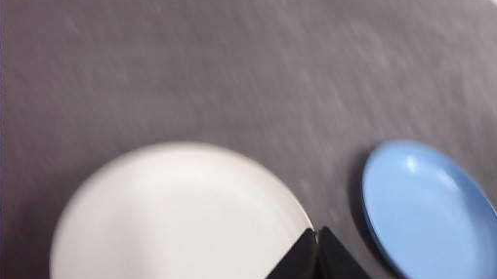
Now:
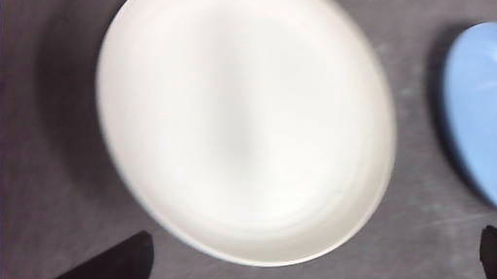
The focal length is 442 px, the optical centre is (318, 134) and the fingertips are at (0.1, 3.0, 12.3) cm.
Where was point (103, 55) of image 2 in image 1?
[53, 252]
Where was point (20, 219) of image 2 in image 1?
out of view
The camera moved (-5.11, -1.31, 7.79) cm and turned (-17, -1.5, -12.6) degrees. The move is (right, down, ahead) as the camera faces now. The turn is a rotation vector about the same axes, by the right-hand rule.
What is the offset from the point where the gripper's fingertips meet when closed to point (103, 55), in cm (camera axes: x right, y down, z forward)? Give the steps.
Same point in image 1: (53, 252)
Lens distortion: too large to triangulate
Estimated depth: about 23.4 cm
Right of the camera = (x - centre x) * depth / focal length = (103 - 318) * 23.4 / 442 = -11.4 cm
Down from the camera = (y - centre y) * depth / focal length = (55 - 134) * 23.4 / 442 = -4.2 cm
From the fingertips = (right, down, depth) - fingertips = (-11.4, -4.2, 23.4) - (0.1, 3.0, 12.3) = (-11.5, -7.2, 11.1) cm
Between the fingers? no
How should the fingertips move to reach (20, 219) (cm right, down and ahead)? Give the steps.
Same point in image 1: out of view, so can't triangulate
Estimated depth: about 21.7 cm
Right of the camera = (x - centre x) * depth / focal length = (20 - 318) * 21.7 / 442 = -14.6 cm
Down from the camera = (y - centre y) * depth / focal length = (219 - 134) * 21.7 / 442 = 4.2 cm
From the fingertips = (right, down, depth) - fingertips = (-14.6, 4.2, 21.7) - (0.1, 3.0, 12.3) = (-14.7, 1.2, 9.4) cm
Between the fingers? no
